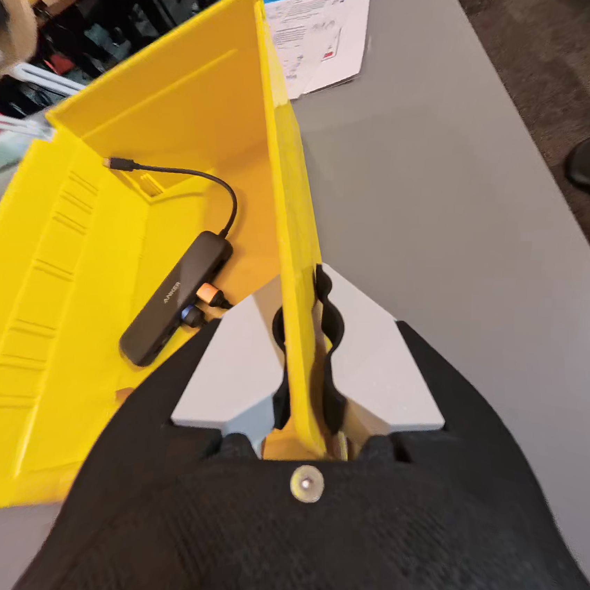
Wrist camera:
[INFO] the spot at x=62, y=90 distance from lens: 39.7 cm
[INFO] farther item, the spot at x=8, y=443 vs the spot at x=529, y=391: The spot at x=8, y=443
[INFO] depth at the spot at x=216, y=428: 6.5 cm
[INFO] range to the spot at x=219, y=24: 19.5 cm
